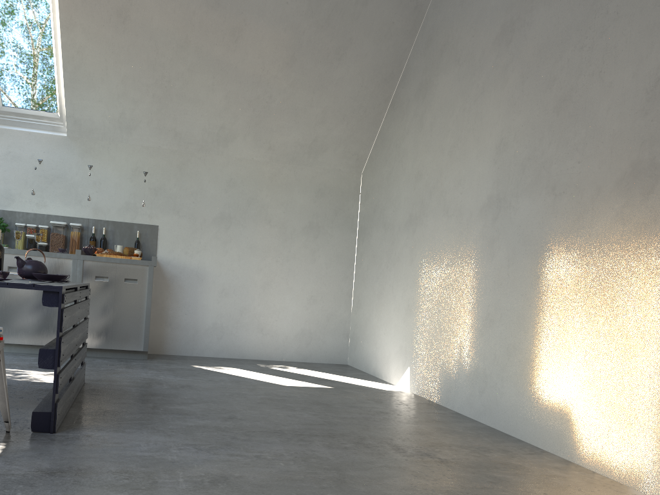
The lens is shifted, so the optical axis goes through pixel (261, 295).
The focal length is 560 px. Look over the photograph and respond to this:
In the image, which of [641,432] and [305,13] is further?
[305,13]

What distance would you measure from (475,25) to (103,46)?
11.2 feet

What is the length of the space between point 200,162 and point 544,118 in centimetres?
382

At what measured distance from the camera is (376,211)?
640cm

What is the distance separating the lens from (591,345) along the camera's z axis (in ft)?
10.6

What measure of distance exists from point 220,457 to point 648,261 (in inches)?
95.1

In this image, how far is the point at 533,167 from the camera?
3804 mm

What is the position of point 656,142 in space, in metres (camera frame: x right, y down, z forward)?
(2.04, -0.78, 2.89)

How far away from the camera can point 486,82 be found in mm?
4425

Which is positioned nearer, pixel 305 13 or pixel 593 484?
pixel 593 484

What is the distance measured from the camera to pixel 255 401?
431cm

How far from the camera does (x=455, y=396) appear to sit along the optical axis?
4561 millimetres

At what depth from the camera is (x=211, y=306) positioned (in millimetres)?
6607

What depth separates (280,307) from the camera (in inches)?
267

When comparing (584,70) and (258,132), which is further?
(258,132)

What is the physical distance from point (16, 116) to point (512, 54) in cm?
494

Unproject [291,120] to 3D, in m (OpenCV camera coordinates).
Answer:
(0.37, -1.96, 6.29)

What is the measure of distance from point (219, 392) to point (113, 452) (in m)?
1.80

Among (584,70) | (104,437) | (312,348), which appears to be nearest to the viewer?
(104,437)

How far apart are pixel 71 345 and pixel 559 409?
3010 mm

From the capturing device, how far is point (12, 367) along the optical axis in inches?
192

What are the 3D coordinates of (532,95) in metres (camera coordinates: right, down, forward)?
(1.88, -1.38, 3.87)

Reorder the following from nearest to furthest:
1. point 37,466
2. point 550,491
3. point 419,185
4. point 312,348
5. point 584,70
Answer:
1. point 37,466
2. point 550,491
3. point 584,70
4. point 419,185
5. point 312,348
